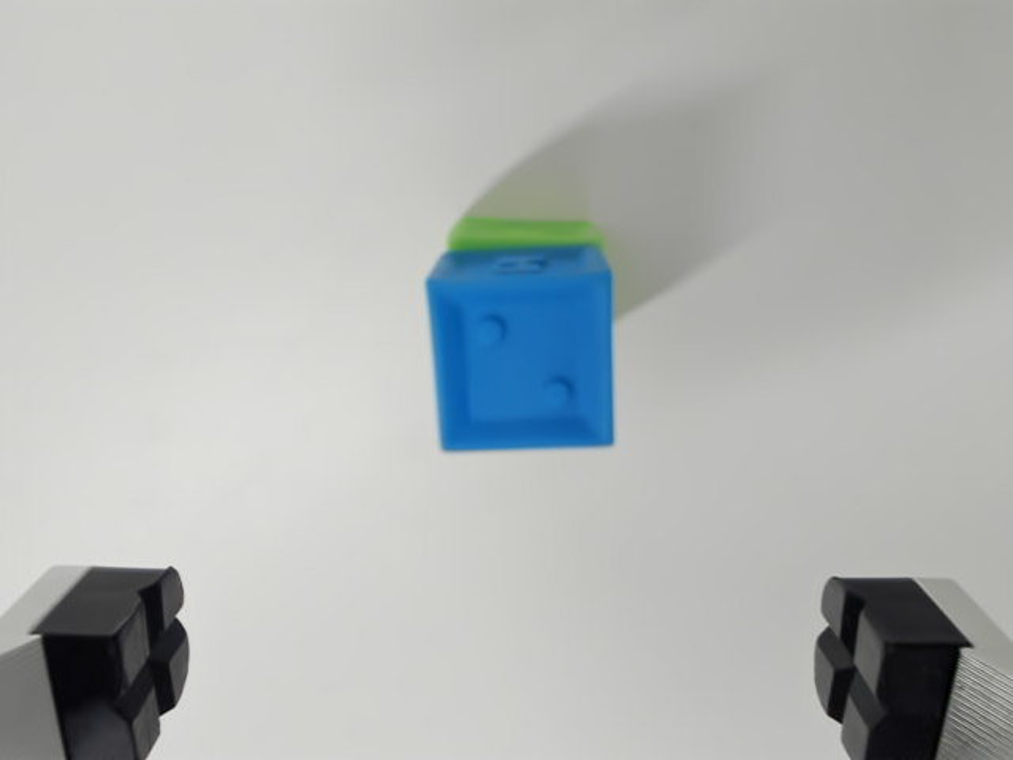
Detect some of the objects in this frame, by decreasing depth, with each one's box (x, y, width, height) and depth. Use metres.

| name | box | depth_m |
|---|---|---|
| green block | [448, 217, 157, 35] | 0.317 |
| blue plastic cube | [427, 245, 186, 205] | 0.236 |

